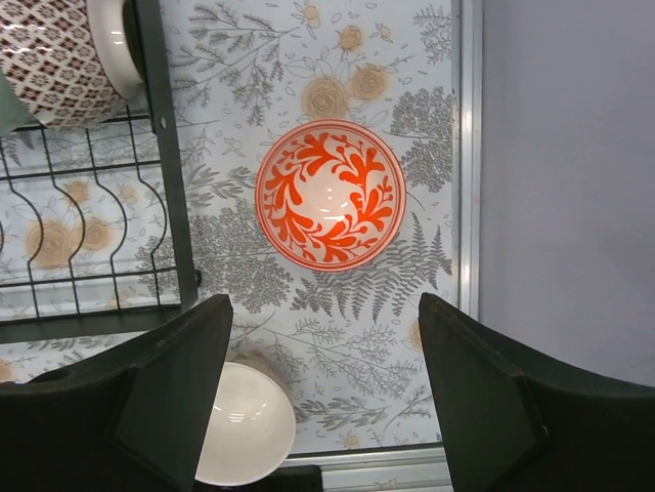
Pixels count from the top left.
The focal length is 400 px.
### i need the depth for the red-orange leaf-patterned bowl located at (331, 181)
The camera is 34.6 cm from the red-orange leaf-patterned bowl located at (331, 181).

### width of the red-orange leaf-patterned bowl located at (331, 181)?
11.3 cm

